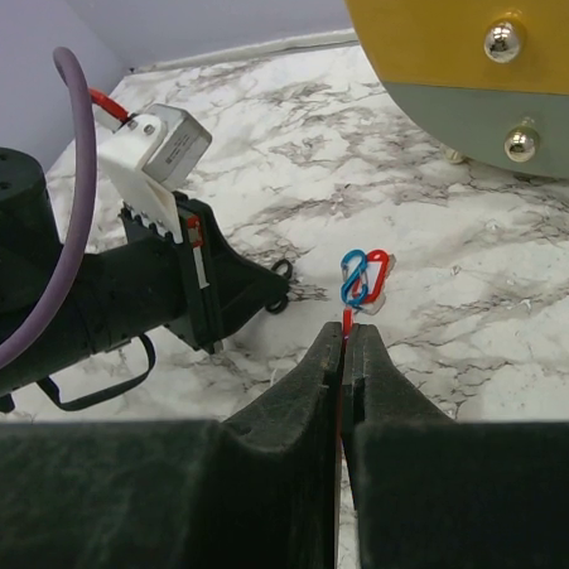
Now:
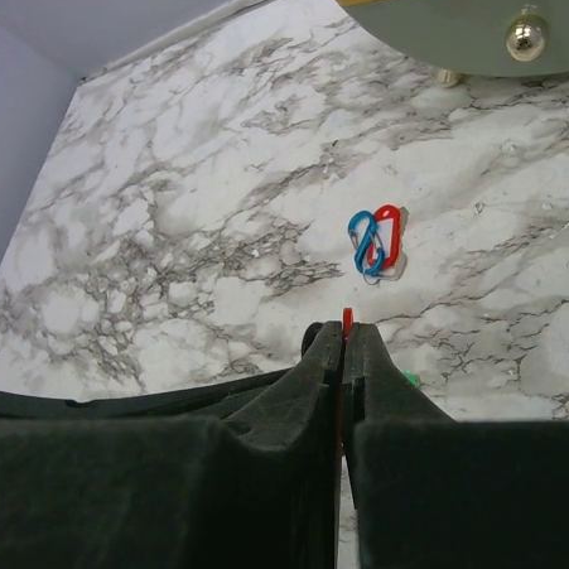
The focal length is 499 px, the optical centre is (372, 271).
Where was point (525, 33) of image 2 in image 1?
[521, 140]
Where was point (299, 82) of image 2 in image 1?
[328, 126]
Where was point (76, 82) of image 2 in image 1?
[124, 71]
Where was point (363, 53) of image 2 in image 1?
[390, 116]
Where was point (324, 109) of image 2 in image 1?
[345, 154]
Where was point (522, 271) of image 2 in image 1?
[479, 331]
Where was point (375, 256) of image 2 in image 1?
[359, 290]
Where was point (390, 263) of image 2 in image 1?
[371, 299]
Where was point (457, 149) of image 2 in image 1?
[449, 217]
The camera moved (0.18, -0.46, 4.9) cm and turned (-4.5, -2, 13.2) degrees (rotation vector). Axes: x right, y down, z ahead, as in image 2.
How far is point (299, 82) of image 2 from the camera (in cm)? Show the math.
Match in image 1: (328, 126)
Lens distortion: small
With the camera's turn undone = (328, 126) rotated by (4.5, 2, -13.2) degrees = (307, 96)
Parallax in y = 96 - 82 = 14 px
Pixels from centre = 96 - 271 = -175 px
Depth = (focal length · move down - pixels from centre · move ahead) / parallax = (499 · (-0.46) - (-175) · 4.9) / 14 = (-229.54 - (-857.5)) / 14 = 627.96 / 14 = 44.9 cm
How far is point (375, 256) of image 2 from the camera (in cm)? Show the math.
Match in image 1: (359, 290)
Lens distortion: small
With the camera's turn undone = (359, 290) rotated by (4.5, 2, -13.2) degrees = (376, 252)
Parallax in y = 252 - 256 = -4 px, too small to triangulate
Depth ≈ 33.3 cm
